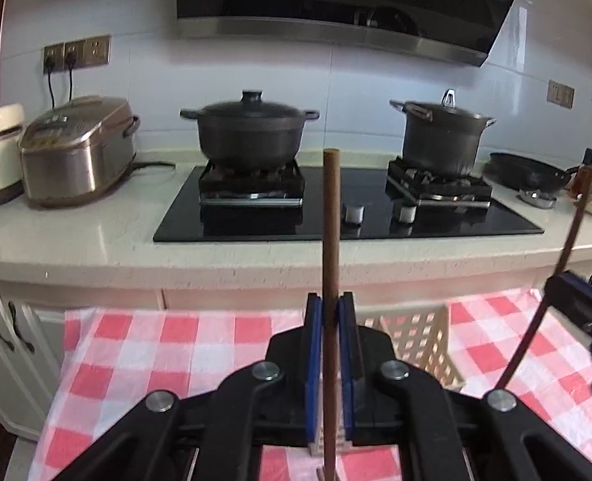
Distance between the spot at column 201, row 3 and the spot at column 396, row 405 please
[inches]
35.9 inches
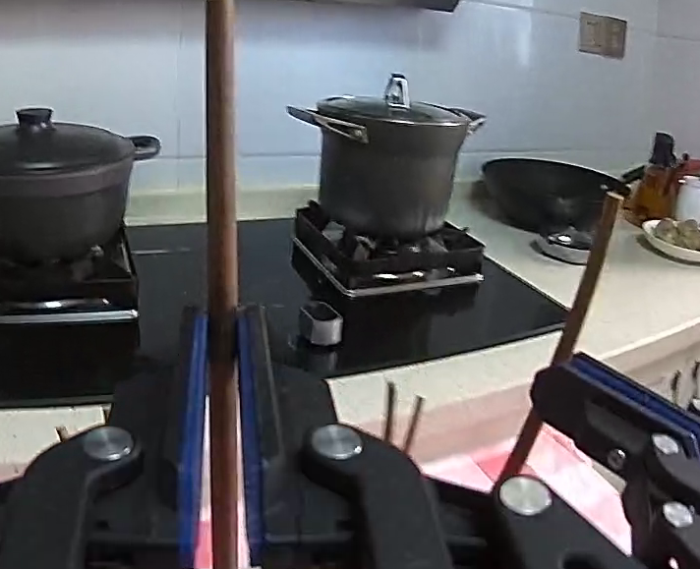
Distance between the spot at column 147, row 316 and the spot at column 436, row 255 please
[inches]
14.9 inches
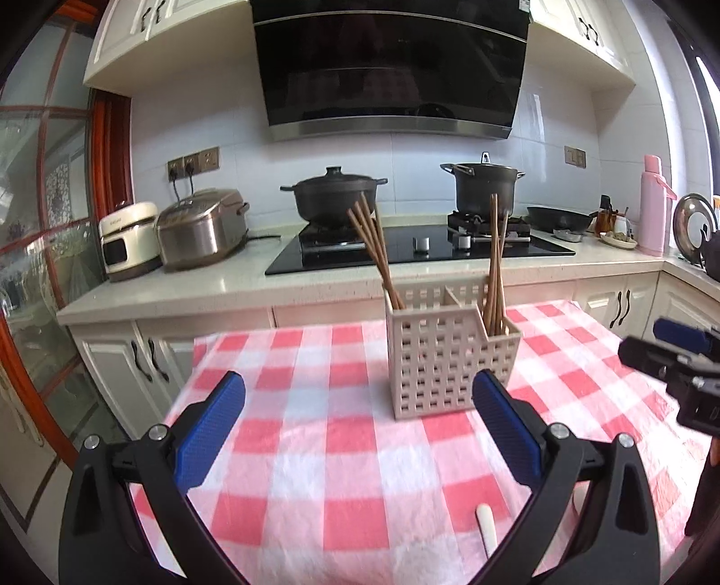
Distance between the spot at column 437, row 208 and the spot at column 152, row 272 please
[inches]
42.6 inches
